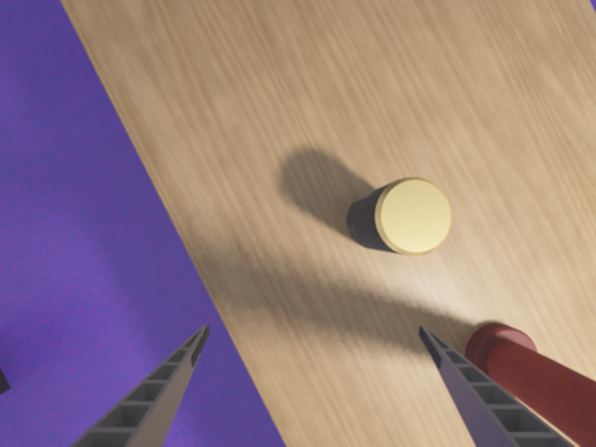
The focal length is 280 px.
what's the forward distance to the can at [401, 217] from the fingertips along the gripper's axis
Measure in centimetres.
12.3 centimetres
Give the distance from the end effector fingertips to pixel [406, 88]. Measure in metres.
0.357 metres
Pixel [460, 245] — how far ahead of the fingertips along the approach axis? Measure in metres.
0.230 metres
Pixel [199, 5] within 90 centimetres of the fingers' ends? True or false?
true
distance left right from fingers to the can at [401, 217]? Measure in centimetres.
8.4 centimetres to the right
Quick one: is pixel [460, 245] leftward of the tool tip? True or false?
false
